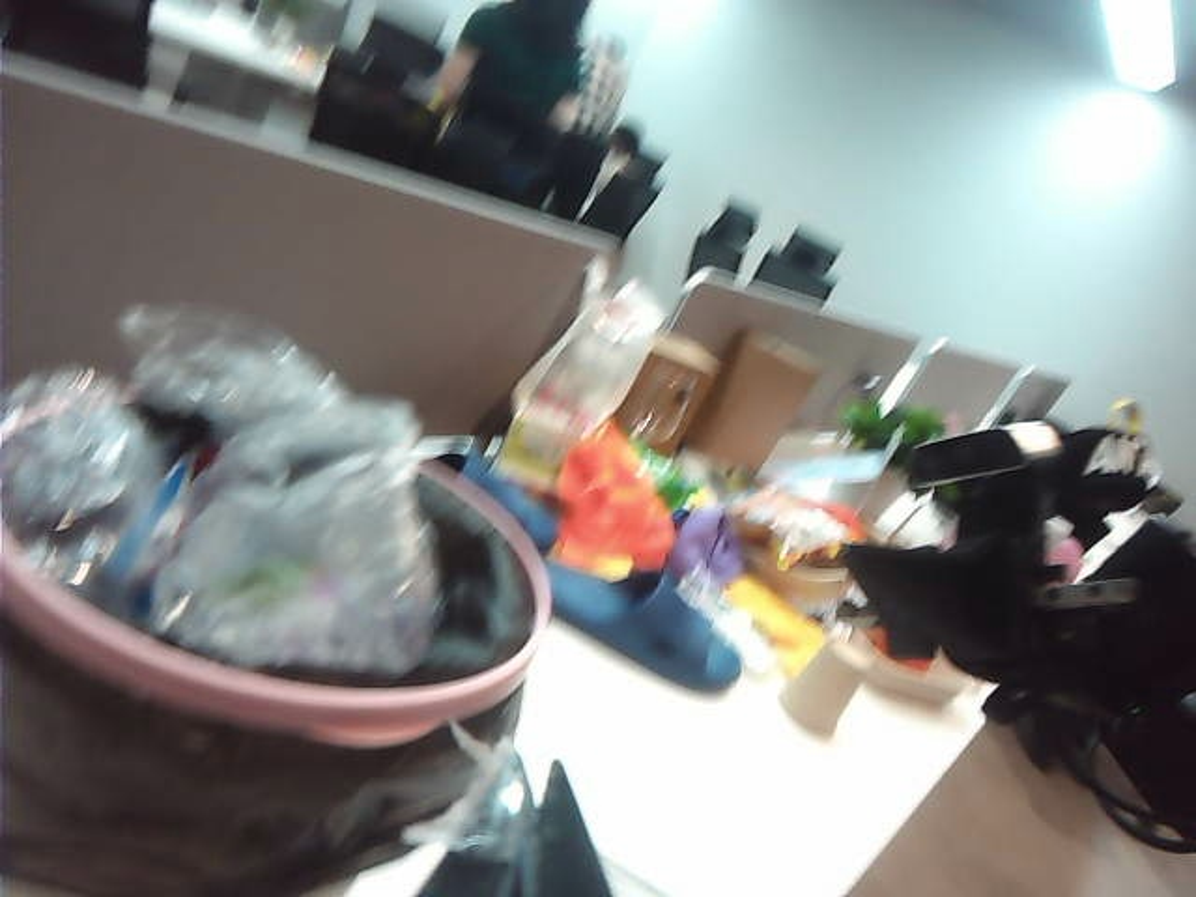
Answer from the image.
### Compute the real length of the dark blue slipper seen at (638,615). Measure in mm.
about 234 millimetres

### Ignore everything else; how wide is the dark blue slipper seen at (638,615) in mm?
about 93 millimetres

